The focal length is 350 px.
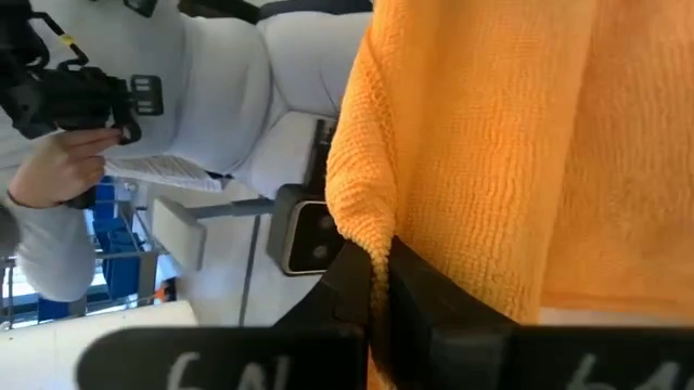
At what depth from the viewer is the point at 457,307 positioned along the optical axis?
6.3 cm

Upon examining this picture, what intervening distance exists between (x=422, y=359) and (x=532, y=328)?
1.26 inches

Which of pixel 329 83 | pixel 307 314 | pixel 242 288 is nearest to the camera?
pixel 307 314

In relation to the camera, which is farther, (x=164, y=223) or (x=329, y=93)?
(x=164, y=223)

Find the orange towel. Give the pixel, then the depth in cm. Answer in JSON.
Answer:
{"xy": [363, 232], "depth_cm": 9.6}

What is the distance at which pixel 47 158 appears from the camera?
0.379m

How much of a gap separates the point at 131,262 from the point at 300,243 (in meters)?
2.691

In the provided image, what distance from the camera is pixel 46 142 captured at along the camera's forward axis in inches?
14.91

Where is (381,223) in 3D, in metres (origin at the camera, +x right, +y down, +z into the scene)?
(0.008, 0.008, 0.098)

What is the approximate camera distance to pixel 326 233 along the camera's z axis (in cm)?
19.7

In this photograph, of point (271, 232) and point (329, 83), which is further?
point (329, 83)

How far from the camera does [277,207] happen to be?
0.190 meters

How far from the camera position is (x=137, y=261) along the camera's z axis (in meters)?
2.424

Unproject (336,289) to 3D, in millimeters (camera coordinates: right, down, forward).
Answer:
(-3, 19, 71)

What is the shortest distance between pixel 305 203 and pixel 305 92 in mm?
409

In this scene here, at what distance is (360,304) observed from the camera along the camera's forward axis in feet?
0.216

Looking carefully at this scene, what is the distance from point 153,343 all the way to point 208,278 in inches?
89.68

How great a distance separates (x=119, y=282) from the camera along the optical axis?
7.806 ft
